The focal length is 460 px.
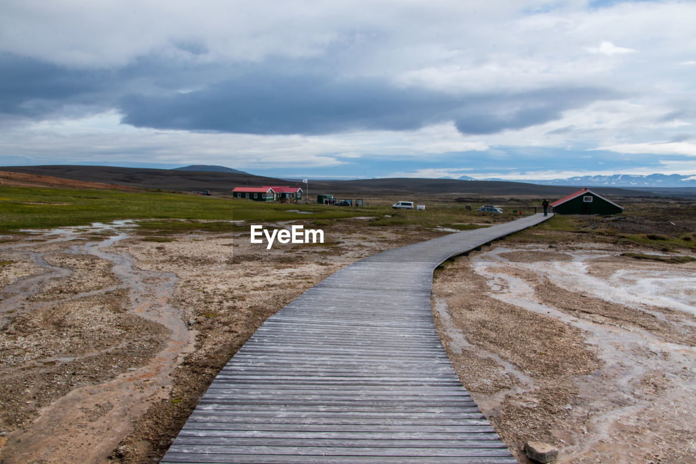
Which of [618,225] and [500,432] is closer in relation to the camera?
[500,432]

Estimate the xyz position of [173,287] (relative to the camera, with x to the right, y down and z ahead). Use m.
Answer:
(-5.72, 1.82, 14.95)

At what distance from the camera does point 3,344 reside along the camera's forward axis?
9.35 meters

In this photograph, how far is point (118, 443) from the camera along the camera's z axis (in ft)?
20.3

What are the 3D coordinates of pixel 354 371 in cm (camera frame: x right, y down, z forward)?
(10, 226, 741)

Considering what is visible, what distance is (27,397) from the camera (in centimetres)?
725

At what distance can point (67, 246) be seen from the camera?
883 inches

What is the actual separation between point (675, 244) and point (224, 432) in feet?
106

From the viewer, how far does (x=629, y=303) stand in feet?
47.0

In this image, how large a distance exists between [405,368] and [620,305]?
386 inches

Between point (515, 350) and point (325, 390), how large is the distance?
5297 millimetres

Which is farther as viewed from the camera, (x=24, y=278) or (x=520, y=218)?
(x=520, y=218)

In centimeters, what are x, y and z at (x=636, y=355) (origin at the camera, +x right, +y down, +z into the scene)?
(628, 269, 998)

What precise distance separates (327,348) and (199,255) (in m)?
14.4

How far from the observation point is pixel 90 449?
604 cm

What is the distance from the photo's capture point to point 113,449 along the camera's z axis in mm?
6089

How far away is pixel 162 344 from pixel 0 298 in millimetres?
6444

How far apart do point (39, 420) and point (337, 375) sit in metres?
4.42

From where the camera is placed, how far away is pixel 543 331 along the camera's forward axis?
11447 mm

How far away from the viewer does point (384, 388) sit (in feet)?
22.3

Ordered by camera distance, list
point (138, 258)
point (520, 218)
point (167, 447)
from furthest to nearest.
point (520, 218) → point (138, 258) → point (167, 447)

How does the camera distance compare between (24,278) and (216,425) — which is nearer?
(216,425)

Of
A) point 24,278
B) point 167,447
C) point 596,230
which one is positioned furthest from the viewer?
point 596,230
